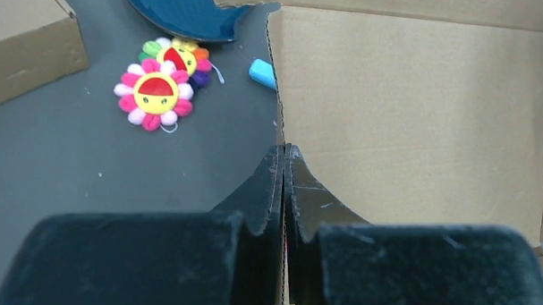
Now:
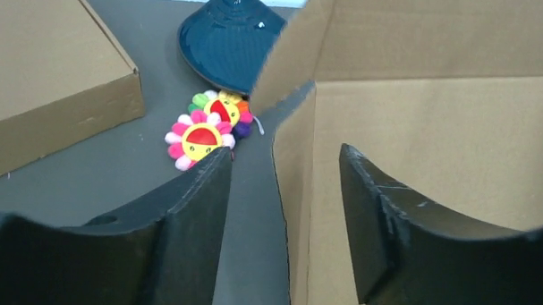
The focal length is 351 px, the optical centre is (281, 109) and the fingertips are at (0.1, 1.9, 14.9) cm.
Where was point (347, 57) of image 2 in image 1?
out of view
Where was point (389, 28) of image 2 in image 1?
out of view
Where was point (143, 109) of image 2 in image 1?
[86, 59]
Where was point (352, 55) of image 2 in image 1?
out of view
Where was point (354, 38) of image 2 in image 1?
out of view
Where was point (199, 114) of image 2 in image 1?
[151, 63]
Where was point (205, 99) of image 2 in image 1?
[157, 47]
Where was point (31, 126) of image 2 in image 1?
out of view
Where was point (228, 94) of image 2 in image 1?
[183, 41]
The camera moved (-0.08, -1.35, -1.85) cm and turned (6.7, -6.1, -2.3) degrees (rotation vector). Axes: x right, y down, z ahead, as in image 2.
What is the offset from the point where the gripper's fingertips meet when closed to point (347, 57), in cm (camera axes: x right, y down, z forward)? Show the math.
Same point in image 1: out of view, so can't triangulate
Depth by eye: about 17.6 cm
Right of the camera = (x - centre x) * depth / focal length = (347 - 281) * 17.6 / 351 = 3.3 cm
Down from the camera = (y - centre y) * depth / focal length = (57 - 109) * 17.6 / 351 = -2.6 cm
From the fingertips = (right, down, depth) - fingertips = (3.3, -2.6, 17.6) - (0.1, 1.9, 14.9) = (3.2, -4.5, 2.7) cm
Would the fingertips close on that exact spot? no
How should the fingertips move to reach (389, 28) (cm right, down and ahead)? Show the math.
Same point in image 1: out of view, so can't triangulate
Depth by eye: about 17.0 cm
Right of the camera = (x - centre x) * depth / focal length = (389 - 281) * 17.0 / 351 = 5.2 cm
Down from the camera = (y - centre y) * depth / focal length = (28 - 109) * 17.0 / 351 = -3.9 cm
From the fingertips = (right, down, depth) - fingertips = (5.2, -3.9, 17.0) - (0.1, 1.9, 14.9) = (5.1, -5.8, 2.1) cm
Would the fingertips close on that exact spot? no
